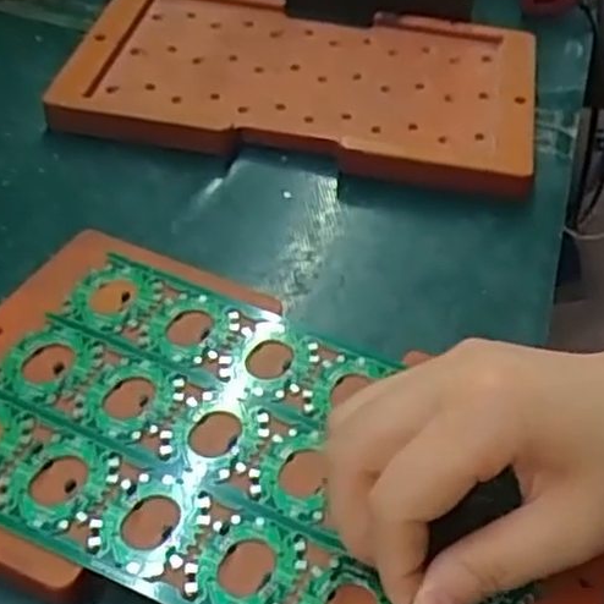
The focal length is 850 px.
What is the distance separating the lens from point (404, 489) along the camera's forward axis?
0.731 feet

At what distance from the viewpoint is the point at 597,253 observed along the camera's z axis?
874mm

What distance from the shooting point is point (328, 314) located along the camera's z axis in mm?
351

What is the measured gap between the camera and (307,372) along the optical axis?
0.31m

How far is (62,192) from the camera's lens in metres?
0.40

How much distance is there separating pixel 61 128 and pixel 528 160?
228 millimetres

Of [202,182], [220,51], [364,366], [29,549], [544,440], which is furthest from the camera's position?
[220,51]

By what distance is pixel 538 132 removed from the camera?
439mm

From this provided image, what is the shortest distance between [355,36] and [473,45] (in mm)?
67

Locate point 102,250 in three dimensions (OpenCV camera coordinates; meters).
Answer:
(-0.080, -0.020, 0.352)

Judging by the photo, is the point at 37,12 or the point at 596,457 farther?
the point at 37,12

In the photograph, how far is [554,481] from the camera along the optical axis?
0.22 metres

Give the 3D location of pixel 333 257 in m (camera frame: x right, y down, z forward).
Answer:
(0.014, -0.019, 0.376)

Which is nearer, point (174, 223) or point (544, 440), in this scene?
point (544, 440)

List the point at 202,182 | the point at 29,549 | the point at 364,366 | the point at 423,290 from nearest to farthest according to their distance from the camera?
the point at 29,549, the point at 364,366, the point at 423,290, the point at 202,182

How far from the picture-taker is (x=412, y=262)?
0.38 metres

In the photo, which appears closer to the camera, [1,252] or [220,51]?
[1,252]

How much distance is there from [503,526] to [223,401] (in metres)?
0.11

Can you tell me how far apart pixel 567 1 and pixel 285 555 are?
0.42 meters

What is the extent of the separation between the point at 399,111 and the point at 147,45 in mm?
140

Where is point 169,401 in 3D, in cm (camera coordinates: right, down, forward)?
(-4.6, 3.5, 29.7)

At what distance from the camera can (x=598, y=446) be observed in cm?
22.4

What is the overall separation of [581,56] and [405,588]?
16.25 inches
